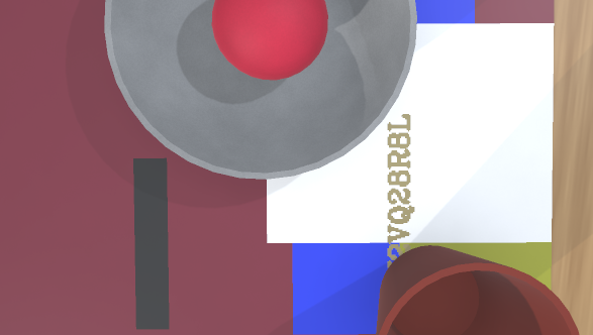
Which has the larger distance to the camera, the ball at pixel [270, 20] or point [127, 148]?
point [127, 148]
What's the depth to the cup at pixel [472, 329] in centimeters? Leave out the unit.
30.0
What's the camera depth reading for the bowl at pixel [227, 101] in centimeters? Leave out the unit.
30.1
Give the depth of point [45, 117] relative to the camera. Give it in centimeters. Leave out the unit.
31.2
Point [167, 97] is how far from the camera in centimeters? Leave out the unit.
28.3
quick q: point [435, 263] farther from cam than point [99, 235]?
no
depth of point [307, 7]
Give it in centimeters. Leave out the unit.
24.8
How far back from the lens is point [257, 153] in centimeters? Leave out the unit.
28.0
